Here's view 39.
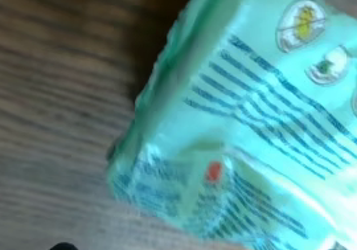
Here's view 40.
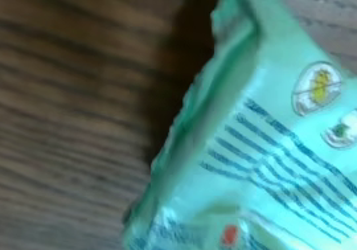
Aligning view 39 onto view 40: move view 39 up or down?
down
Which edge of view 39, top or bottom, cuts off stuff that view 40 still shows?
top
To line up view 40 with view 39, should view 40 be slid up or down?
up
